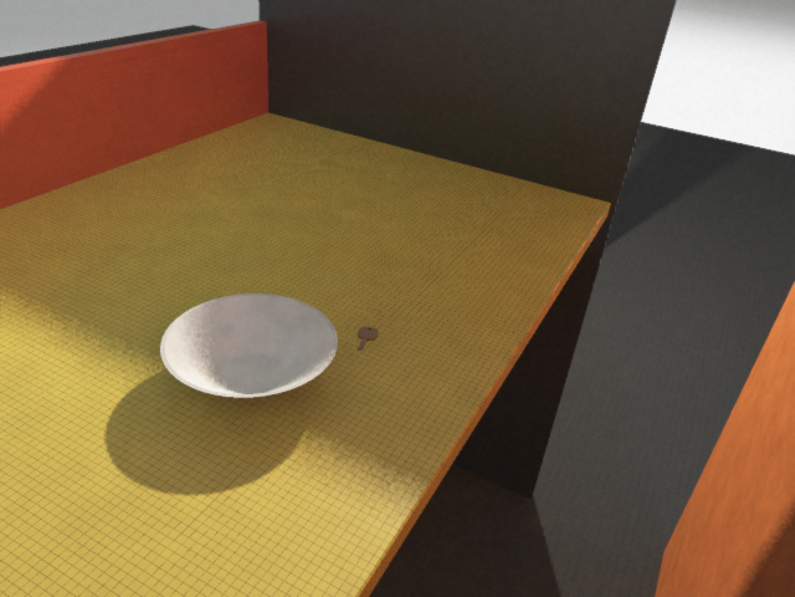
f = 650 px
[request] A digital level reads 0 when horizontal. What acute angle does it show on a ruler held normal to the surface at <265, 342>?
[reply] 49 degrees.
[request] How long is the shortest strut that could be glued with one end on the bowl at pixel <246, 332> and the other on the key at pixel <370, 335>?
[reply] 2.3 inches.
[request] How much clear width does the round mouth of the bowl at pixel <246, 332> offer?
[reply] 7.0 inches.
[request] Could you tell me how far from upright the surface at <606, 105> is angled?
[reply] 0 degrees.
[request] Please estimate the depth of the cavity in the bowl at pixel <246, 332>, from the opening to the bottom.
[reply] 1.8 inches.
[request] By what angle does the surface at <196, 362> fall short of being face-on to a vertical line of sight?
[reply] 41 degrees.
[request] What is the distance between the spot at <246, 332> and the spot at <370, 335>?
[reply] 5.9 inches.
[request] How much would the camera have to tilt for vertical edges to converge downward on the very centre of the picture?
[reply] 58 degrees.
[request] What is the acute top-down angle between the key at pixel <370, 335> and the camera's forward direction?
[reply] 12 degrees.
